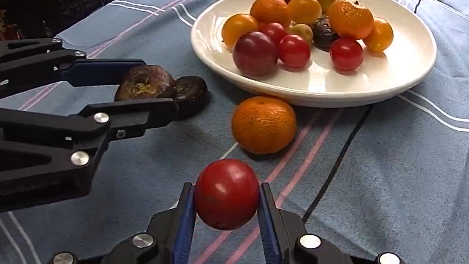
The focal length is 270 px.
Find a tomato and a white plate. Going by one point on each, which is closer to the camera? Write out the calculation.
Tomato: at (226, 189), depth ≈ 10.6 cm
White plate: at (388, 73), depth ≈ 20.7 cm
Compare the depths: 10.6 < 20.7
Answer: tomato
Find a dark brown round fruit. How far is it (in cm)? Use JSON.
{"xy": [144, 81], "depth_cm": 15.5}
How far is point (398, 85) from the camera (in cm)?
15.6
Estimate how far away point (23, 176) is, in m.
0.073
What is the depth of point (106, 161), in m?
0.199
